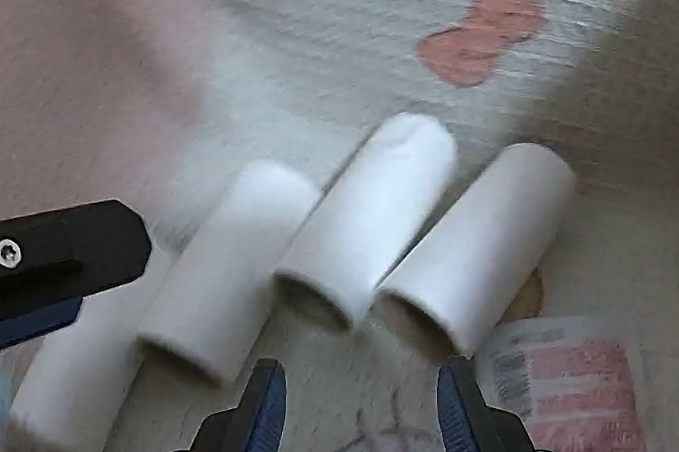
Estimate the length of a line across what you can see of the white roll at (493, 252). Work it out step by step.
True size ≈ 3.6 cm
Opposite edges: (445, 215), (526, 278)
Size in pixels = √((526 − 445)² + (278 − 215)²) = 103 px
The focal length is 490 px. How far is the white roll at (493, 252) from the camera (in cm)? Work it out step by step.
Depth = focal length × true size ÷ size in pixels = 490 × 3.6 ÷ 103 = 17.1 cm
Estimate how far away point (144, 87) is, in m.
0.22
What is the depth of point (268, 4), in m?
0.19
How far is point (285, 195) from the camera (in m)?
0.20
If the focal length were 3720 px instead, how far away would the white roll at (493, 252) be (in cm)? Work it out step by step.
Depth = focal length × true size ÷ size in pixels = 3720 × 3.6 ÷ 103 = 130.0 cm
